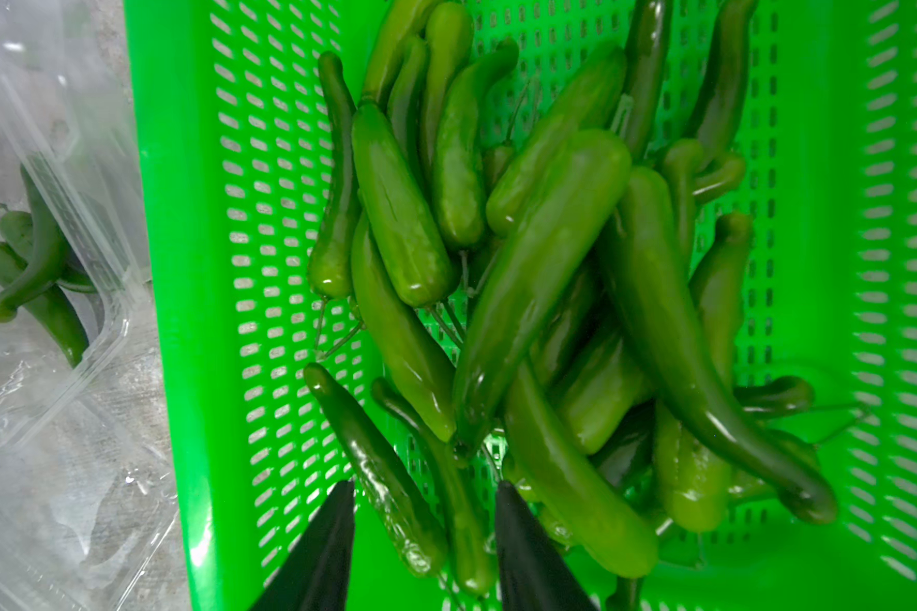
> What is the two-direction offset between the gripper axis and the green basket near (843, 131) (millimeters)? Return JSON. Count right and down as positive.
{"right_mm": 156, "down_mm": -82}
> Say how far the tool tip is from the pepper near (395, 498). Report lengths in millimeters. Return JSON.
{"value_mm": 64}
> How far forward is the green basket, measured from the fingertips along where the gripper points (millimeters)? Return JSON.
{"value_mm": 85}
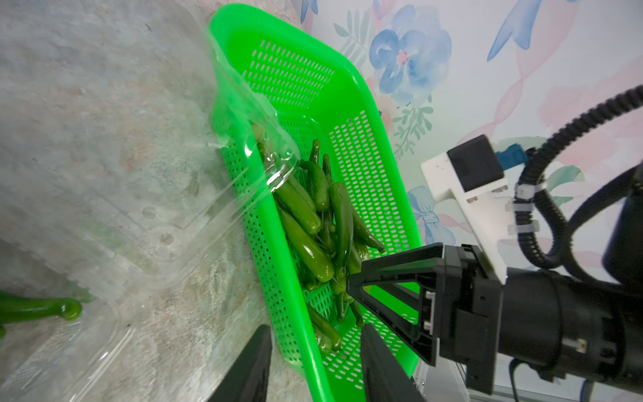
> What is the two-direction offset between the gripper axis and the green basket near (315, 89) (millimeters)? Return JSON. Use signs: + is right and down.
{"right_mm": -1, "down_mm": -79}
> Say how far the tool tip is from the pepper near (313, 257). Report lengths in millimeters. Return JSON.
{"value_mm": 135}
> How far forward is the green basket, measured from the fingertips along where the gripper points (millimeters)? Return JSON.
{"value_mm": 317}
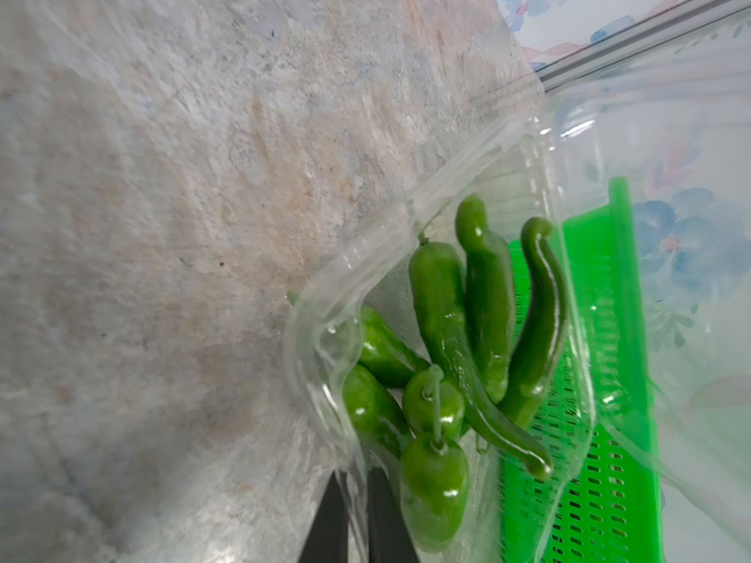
> What is the two-direction offset between the gripper axis and the pepper near (492, 301) (millimeters)? Return JSON. Count right and down as positive.
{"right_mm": 51, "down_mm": -25}
> Say how far the tool tip is from the green basket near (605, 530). Report lengths in millimeters. Return JSON.
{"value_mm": 219}
> How far forward is the pepper near (492, 301), measured from the fingertips along where the gripper points (millimeters)? Return JSON.
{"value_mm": 52}
